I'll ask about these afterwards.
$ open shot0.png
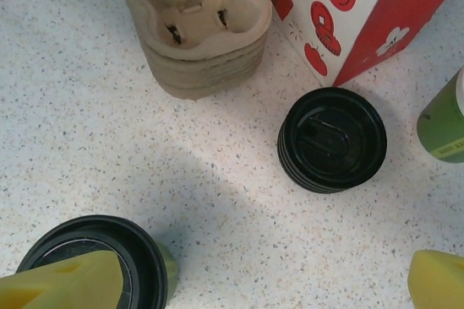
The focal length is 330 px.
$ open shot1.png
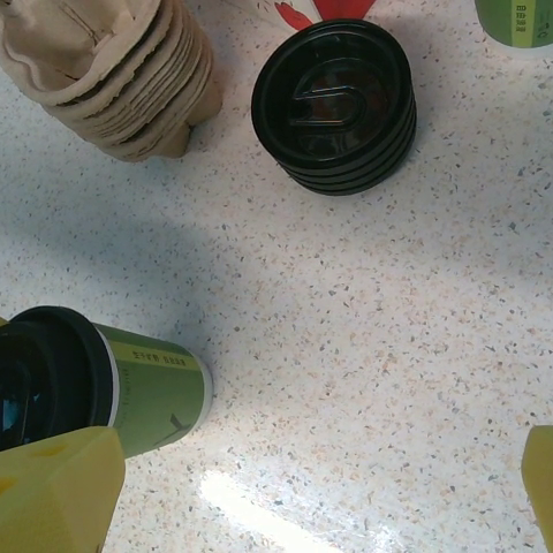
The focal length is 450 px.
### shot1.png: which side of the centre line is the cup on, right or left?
left

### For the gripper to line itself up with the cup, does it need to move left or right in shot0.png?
right

